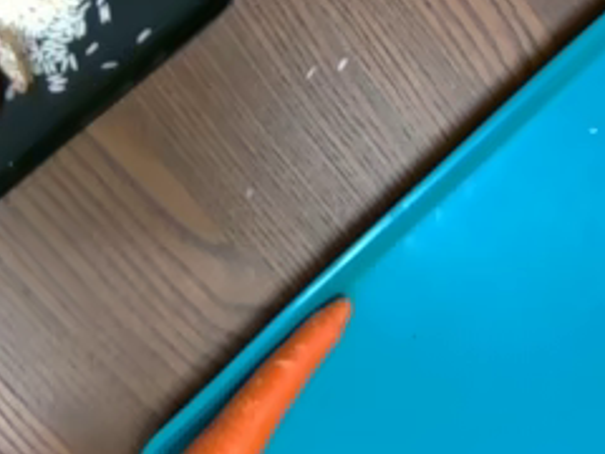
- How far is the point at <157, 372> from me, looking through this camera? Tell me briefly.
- The camera is 36.4 centimetres from the point at <157, 372>.
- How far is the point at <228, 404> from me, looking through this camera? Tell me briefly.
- The camera is 35.6 centimetres from the point at <228, 404>.
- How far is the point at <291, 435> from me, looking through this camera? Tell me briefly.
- The camera is 37.6 centimetres from the point at <291, 435>.
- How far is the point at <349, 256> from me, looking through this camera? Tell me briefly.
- The camera is 35.1 centimetres from the point at <349, 256>.
